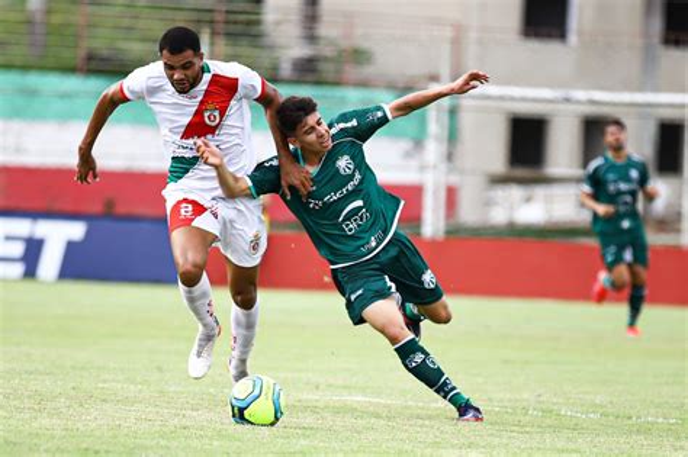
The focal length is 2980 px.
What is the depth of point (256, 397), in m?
16.219
